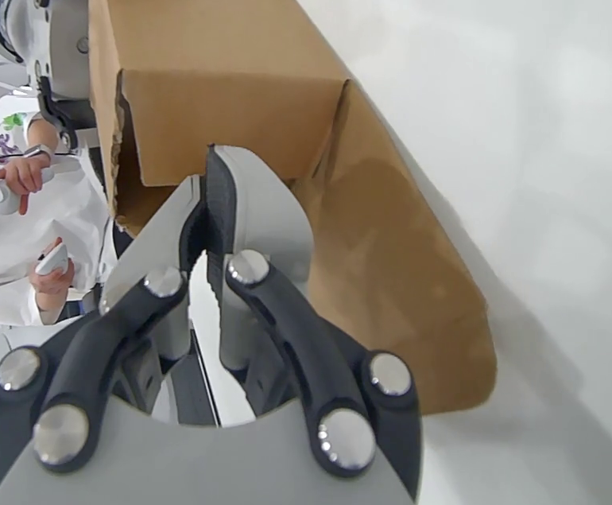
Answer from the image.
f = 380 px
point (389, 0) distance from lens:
10.7 centimeters
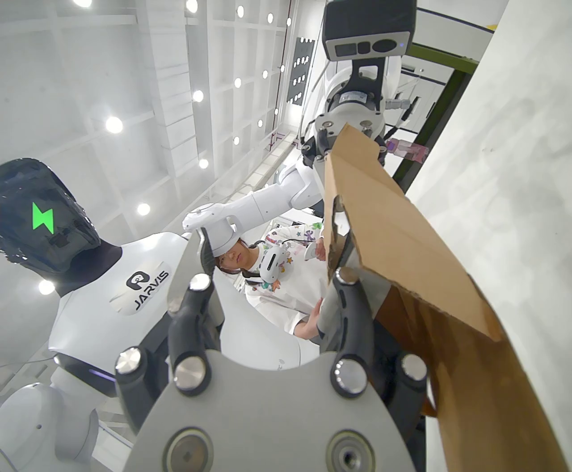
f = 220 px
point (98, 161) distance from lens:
347.2 centimeters
